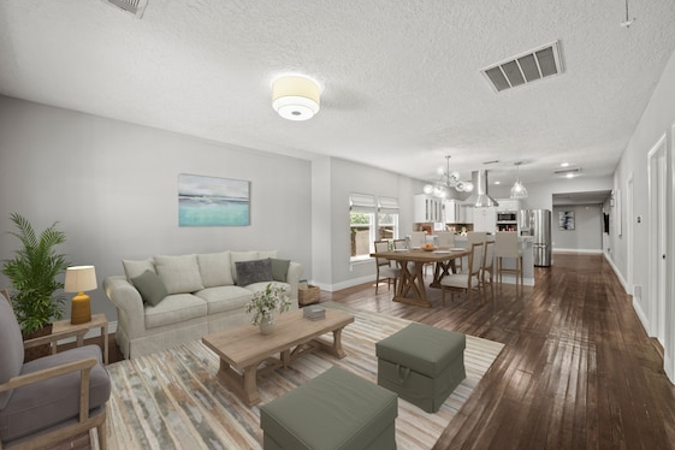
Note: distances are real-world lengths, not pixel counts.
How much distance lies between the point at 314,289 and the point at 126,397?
285 cm

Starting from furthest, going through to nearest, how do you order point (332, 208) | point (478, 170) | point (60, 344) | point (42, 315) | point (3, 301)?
1. point (478, 170)
2. point (332, 208)
3. point (60, 344)
4. point (42, 315)
5. point (3, 301)

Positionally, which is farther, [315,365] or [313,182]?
[313,182]

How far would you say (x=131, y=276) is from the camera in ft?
11.4

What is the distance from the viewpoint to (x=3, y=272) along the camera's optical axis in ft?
9.36

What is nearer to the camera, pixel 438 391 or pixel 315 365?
pixel 438 391

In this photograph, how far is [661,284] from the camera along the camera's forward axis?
109 inches

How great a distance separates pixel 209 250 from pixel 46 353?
233cm

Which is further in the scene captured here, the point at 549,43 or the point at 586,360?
the point at 586,360

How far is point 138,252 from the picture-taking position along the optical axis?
3.98 metres

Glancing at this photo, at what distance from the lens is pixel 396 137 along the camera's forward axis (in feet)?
14.8

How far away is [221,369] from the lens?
2.52 metres

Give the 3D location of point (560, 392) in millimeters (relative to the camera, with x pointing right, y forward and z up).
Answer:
(1745, 2223, -1311)

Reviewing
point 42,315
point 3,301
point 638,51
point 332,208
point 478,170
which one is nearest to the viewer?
point 3,301

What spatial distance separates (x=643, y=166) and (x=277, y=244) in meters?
5.51

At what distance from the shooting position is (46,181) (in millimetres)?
3333

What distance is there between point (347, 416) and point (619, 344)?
3.40m

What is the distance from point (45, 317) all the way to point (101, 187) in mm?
1655

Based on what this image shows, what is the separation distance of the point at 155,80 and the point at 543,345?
475cm

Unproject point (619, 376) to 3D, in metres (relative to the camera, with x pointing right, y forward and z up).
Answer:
(2.42, 2.42, -1.29)

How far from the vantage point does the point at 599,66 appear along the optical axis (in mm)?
2424

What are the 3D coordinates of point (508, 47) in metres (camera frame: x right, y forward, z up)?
(1.32, 2.16, 1.36)

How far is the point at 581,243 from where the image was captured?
11926mm
